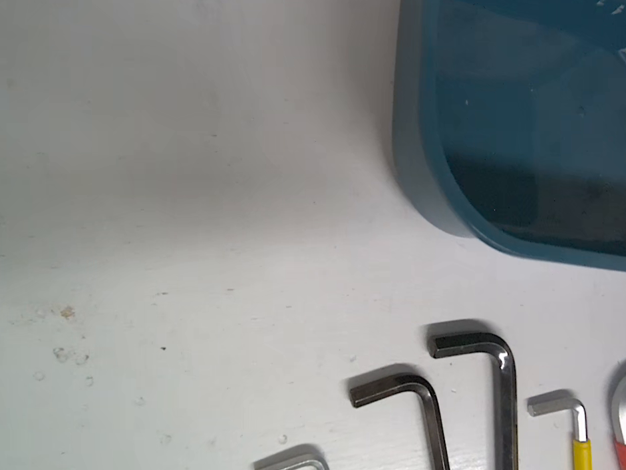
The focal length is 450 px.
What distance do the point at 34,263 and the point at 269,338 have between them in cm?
9.0

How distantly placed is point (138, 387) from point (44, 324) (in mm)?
40

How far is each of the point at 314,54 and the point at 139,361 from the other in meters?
0.144

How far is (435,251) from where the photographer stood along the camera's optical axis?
0.714 feet

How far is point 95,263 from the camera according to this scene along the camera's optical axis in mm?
195

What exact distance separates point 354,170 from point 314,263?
44mm

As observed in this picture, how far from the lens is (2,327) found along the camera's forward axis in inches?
7.46

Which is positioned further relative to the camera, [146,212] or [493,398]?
[493,398]

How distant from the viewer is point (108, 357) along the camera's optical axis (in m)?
0.194

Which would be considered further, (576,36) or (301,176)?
(576,36)

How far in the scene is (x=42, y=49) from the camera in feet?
0.648

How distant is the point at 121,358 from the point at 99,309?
20 mm

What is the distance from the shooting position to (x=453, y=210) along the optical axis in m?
0.152

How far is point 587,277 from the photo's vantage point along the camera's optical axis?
9.09 inches

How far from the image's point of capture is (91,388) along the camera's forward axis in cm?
19.2

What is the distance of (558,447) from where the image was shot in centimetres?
22.4

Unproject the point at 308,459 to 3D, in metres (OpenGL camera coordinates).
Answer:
(-0.002, -0.095, -0.197)

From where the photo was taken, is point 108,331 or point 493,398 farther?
point 493,398

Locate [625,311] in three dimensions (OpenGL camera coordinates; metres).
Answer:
(0.187, -0.042, -0.234)

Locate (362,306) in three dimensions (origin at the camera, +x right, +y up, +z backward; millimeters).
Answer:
(25, -32, -211)

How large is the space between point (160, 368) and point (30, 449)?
52 millimetres
